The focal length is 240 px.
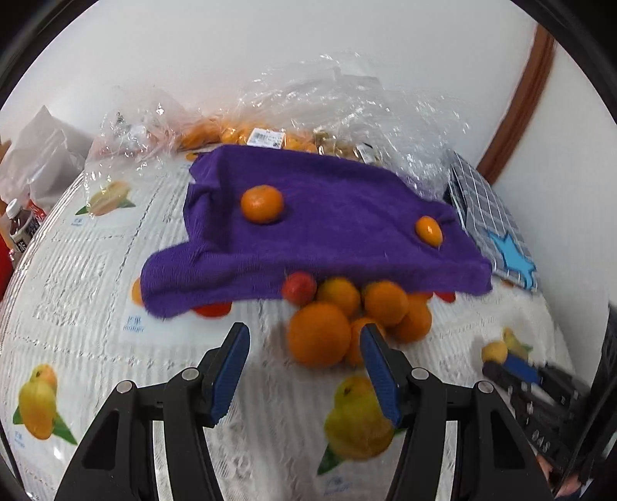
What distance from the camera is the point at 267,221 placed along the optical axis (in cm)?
22.5

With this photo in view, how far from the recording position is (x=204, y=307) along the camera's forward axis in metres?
0.160

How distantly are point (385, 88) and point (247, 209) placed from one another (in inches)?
16.91

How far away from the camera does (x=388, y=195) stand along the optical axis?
13.65 inches

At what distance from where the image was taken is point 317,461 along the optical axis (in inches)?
4.22

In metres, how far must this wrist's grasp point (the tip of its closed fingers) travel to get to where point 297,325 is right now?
0.010

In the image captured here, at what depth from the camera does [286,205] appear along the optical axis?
26.3cm

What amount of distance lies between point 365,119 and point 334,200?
0.662ft

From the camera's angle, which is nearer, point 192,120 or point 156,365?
point 156,365

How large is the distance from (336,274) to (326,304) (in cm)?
3.4

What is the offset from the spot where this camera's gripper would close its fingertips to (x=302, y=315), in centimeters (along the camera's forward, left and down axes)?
(1.1, 0.1, -0.5)

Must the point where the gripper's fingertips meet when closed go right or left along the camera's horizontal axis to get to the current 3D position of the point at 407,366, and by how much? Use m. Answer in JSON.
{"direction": "right", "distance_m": 0.039}

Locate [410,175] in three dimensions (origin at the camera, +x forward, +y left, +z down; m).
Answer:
(0.343, -0.175, -0.152)

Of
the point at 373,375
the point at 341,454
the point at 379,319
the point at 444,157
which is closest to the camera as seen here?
the point at 373,375

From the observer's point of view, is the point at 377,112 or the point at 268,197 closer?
the point at 268,197

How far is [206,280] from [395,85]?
527 mm

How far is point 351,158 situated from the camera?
1.202ft

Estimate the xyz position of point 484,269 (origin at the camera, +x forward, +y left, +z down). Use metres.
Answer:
(0.231, -0.221, 0.003)

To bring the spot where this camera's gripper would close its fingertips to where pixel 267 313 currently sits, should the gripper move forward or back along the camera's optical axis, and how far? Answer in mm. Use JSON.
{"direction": "forward", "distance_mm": 44}

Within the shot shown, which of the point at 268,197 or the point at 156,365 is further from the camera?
the point at 268,197

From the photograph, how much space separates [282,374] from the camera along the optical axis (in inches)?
5.73

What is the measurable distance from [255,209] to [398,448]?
0.232 metres

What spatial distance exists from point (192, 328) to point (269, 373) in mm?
62

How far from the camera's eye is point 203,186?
0.615 ft

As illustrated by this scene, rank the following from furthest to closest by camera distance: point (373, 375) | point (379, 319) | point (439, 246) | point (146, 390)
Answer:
1. point (439, 246)
2. point (379, 319)
3. point (373, 375)
4. point (146, 390)

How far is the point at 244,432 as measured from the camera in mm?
113

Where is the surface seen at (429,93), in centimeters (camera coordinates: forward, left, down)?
(38.2, -28.8, -40.3)
